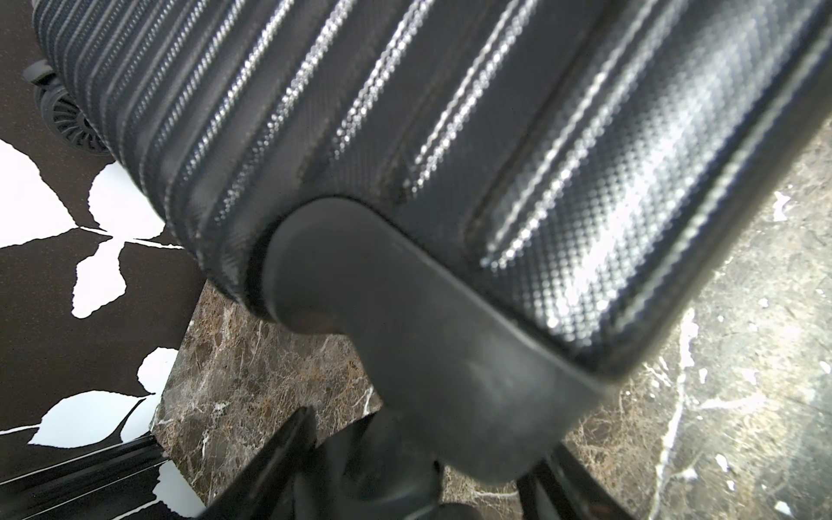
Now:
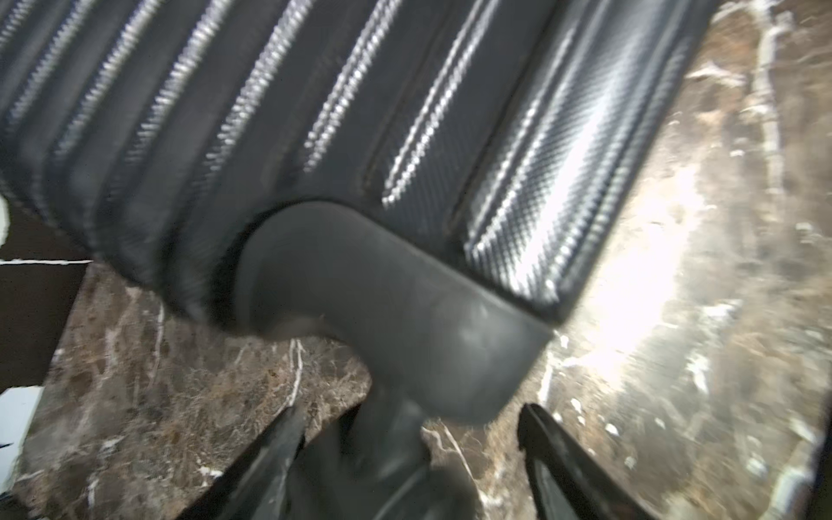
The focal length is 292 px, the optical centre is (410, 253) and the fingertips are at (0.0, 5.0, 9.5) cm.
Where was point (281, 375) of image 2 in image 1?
[360, 368]
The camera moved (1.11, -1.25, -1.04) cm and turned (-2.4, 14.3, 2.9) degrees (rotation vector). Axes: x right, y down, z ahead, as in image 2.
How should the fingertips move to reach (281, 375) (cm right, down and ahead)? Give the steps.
Same point in image 1: (360, 368)
Lens distortion: small
Corrected for the turn = (360, 368) rotated by (2.4, -14.3, -2.9) degrees = (288, 367)
Disparity in y = 367 − 375 = -8 px, too small to triangulate
Estimated depth ≈ 29.6 cm
Right of the camera ≈ -13.1 cm
Down from the camera ≈ 11.7 cm
Offset = (right, down, depth) − fingertips = (-13.1, 11.7, 29.6) − (0.0, 5.0, 9.5) = (-13.1, 6.7, 20.1) cm
Is that point where the fingertips would close? no
